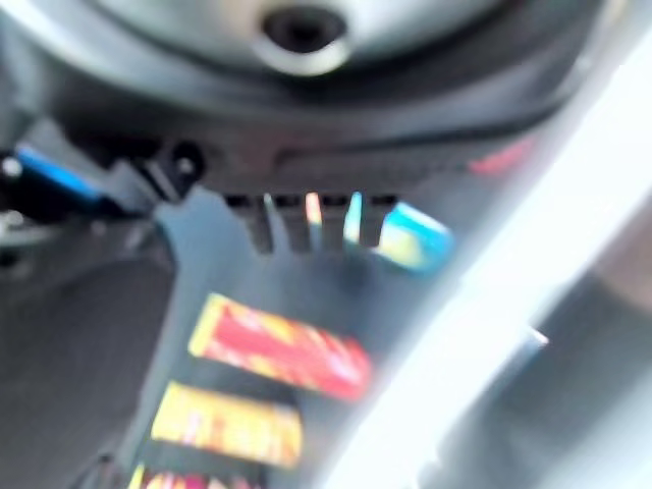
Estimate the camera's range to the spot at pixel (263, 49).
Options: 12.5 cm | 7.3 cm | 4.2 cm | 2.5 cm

4.2 cm

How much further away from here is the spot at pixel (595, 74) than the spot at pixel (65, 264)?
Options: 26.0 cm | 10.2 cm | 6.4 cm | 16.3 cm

16.3 cm

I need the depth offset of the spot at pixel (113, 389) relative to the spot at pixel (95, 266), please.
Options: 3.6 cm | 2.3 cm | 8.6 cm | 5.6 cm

2.3 cm

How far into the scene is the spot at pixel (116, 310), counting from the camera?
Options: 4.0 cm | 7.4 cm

7.4 cm

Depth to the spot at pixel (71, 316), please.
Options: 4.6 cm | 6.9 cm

6.9 cm

